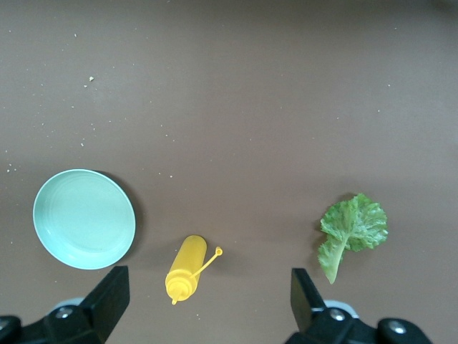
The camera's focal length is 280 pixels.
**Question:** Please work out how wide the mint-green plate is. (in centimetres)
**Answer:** 19.7 cm, roughly.

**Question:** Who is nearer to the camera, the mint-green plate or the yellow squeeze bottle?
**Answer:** Pretty sure it's the yellow squeeze bottle.

